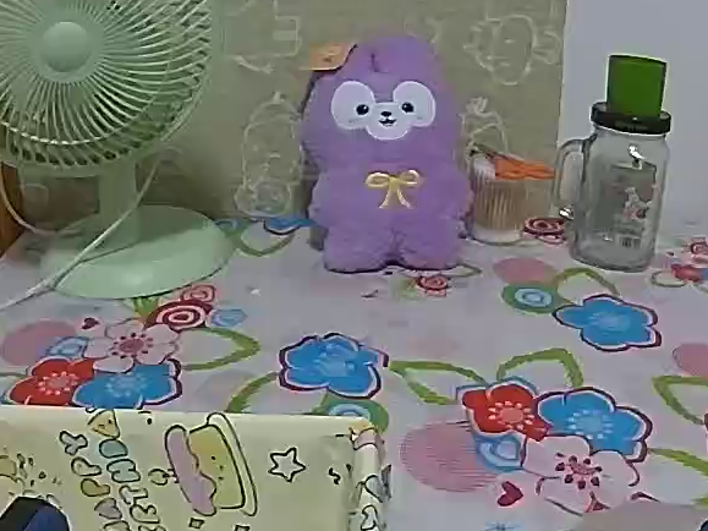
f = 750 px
the depth move for the purple plush to reach the yellow cartoon-print box seen at (208, 498), relative to the camera, is closer
the yellow cartoon-print box seen at (208, 498) is the destination; in depth from the camera, the green lid goes closer
Pushing the yellow cartoon-print box seen at (208, 498) to the green desk fan moves it, in depth from the camera, farther
